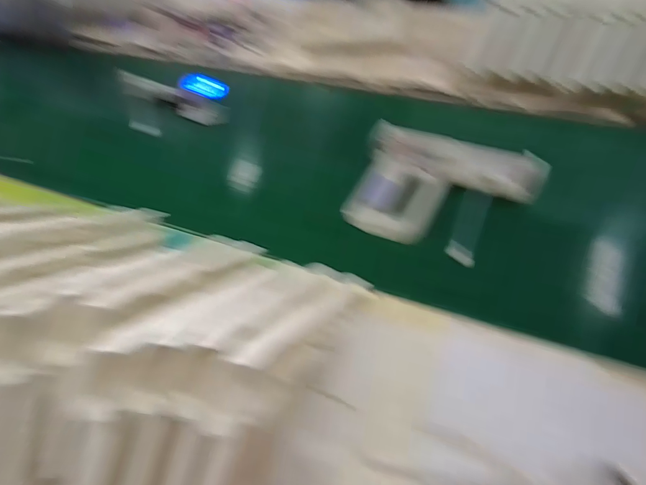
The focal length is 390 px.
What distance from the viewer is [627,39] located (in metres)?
0.59

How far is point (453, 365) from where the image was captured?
0.40 metres

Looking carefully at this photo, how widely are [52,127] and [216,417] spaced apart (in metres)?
1.77

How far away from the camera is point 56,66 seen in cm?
145.9

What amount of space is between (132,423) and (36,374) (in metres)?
0.10

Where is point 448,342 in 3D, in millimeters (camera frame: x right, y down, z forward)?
(132, 106, 409)

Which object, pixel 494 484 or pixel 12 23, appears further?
pixel 12 23

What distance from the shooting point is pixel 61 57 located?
145.2cm

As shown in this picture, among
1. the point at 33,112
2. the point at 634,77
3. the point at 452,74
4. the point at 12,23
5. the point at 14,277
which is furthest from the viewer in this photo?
the point at 33,112

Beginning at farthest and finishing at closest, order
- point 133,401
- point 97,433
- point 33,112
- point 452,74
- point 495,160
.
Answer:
point 33,112
point 452,74
point 495,160
point 97,433
point 133,401

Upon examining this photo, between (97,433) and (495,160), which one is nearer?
(97,433)

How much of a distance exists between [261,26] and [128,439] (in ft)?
2.91

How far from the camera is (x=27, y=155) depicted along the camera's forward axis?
149.9 centimetres

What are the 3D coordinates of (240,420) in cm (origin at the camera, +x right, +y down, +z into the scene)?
(-5.8, 12.5, 27.2)

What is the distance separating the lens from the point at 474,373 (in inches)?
15.36

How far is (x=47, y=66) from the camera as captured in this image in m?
1.43

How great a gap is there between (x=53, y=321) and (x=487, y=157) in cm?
52.4

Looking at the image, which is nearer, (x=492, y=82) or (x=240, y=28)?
(x=492, y=82)

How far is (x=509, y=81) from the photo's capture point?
2.160 ft

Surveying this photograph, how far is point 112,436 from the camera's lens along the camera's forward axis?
0.950ft

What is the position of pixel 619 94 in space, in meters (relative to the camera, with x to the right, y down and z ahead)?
(0.472, -0.236, 0.618)

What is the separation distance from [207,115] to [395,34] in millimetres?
435

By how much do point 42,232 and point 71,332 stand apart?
0.14 metres
